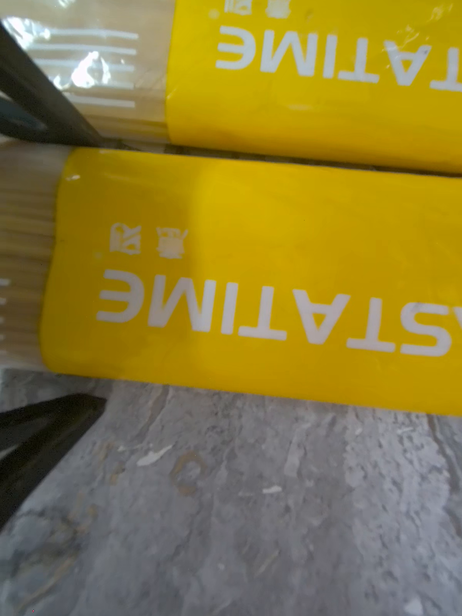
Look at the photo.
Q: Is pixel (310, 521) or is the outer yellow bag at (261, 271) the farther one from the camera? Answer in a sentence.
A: Pixel (310, 521) is further away.
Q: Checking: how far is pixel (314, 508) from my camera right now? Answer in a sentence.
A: It's roughly 10.4 cm from the lens.
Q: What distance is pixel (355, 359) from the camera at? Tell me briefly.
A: 7.8 cm, roughly.
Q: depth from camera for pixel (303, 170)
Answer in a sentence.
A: It's 8.5 cm away.
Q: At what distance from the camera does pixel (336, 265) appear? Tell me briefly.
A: About 7.6 cm from the camera.
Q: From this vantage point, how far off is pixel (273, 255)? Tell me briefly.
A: Depth: 7.7 cm.
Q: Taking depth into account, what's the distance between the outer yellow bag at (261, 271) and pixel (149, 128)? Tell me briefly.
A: 6.9 cm
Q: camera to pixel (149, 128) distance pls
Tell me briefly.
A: Approximately 8.9 cm.
